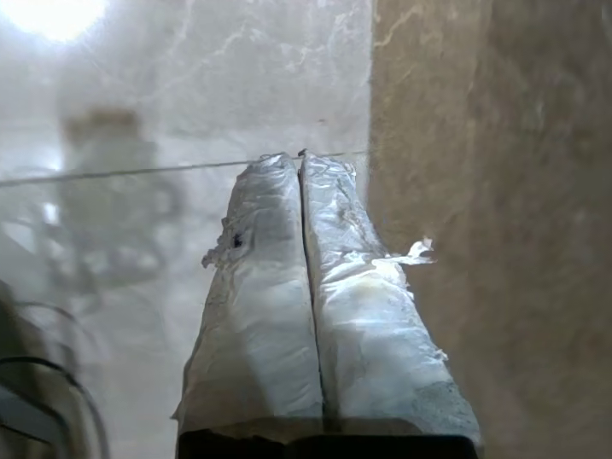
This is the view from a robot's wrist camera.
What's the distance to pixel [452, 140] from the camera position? 0.600 metres
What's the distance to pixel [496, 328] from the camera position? 0.586 metres
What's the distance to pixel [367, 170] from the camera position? 0.764 metres
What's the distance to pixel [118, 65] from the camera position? 0.588 metres
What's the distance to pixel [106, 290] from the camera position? 0.669 metres
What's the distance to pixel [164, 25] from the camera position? 0.594 metres
